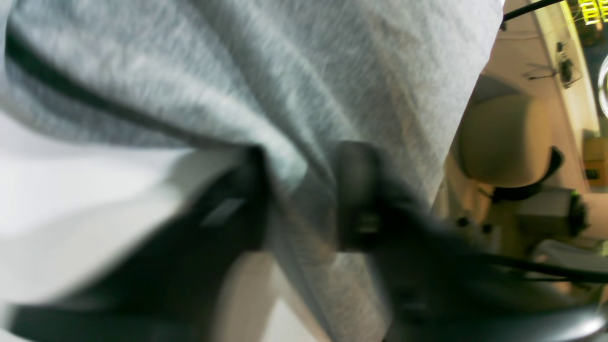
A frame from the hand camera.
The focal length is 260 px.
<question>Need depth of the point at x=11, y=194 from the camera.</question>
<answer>About 64 millimeters from the camera.</answer>
